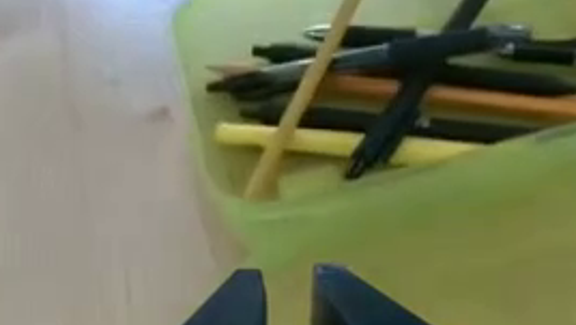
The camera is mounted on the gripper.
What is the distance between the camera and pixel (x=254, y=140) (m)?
0.307 meters
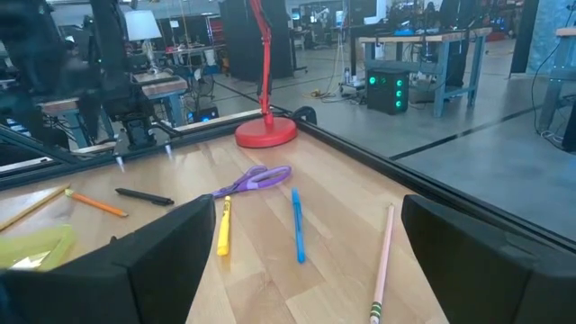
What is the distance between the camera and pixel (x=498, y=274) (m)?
0.067 meters
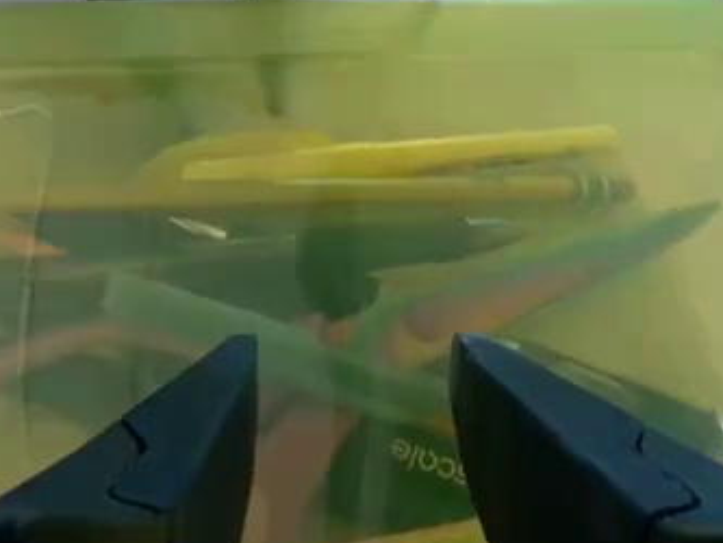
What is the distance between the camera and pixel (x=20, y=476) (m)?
0.140 meters
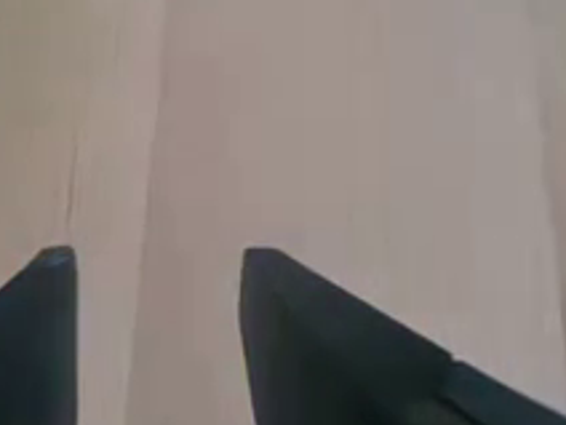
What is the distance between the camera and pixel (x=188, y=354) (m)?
0.192 meters
